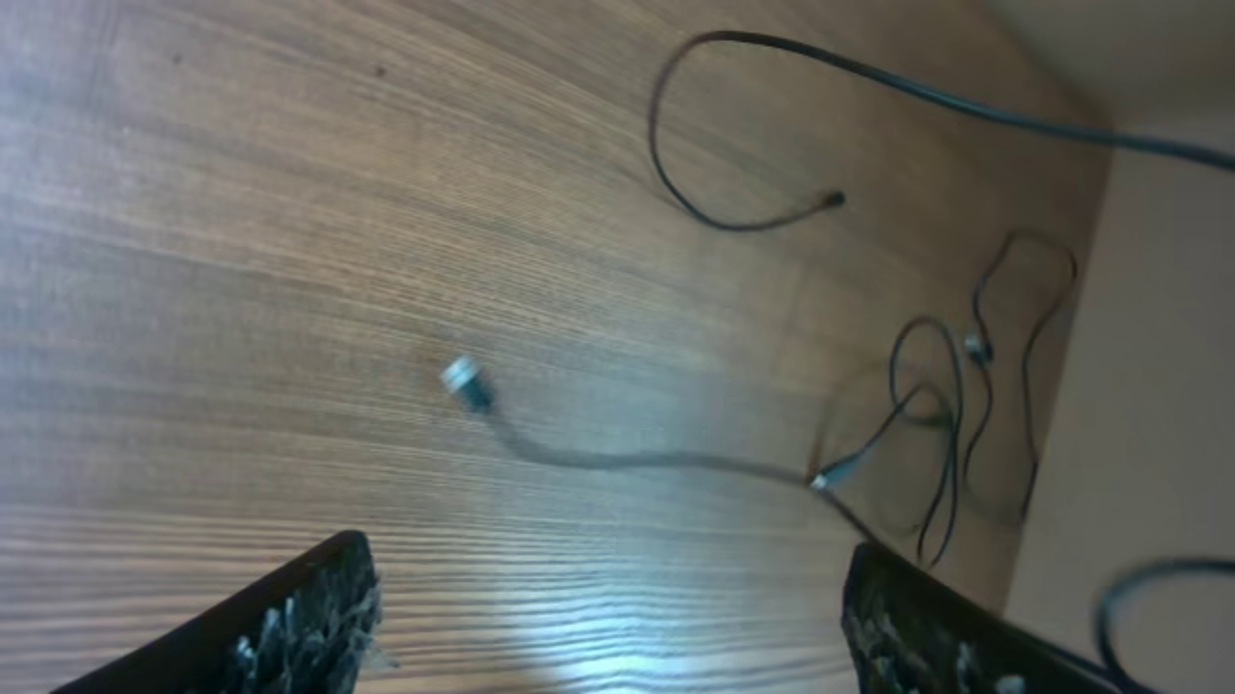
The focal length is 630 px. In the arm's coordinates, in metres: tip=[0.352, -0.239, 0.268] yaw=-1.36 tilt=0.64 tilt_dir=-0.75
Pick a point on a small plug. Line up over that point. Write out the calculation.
Small plug: at (466, 384)
Spot straight below the gripper: (342, 361)
Error right in the picture ≈ 0.068 m
Error up in the picture ≈ -0.019 m
Picture right, in the arm's axes = (cos(yaw), sin(yaw)) = (cos(-1.36), sin(-1.36)) = (0.209, -0.978)
Picture up, in the arm's axes = (-sin(yaw), cos(yaw)) = (0.978, 0.209)
Move = error right × picture right + error up × picture up = 0.068 × (0.209, -0.978) + (-0.019) × (0.978, 0.209) = (-0.004, -0.070) m
Target = tip + move = (0.352, -0.239) + (-0.004, -0.070) = (0.348, -0.309) m
Distance to move = √((-0.004)² + (-0.070)²) = 0.070 m
Lined up already (within 0.02 m)? 0.070 ≥ 0.02, so no
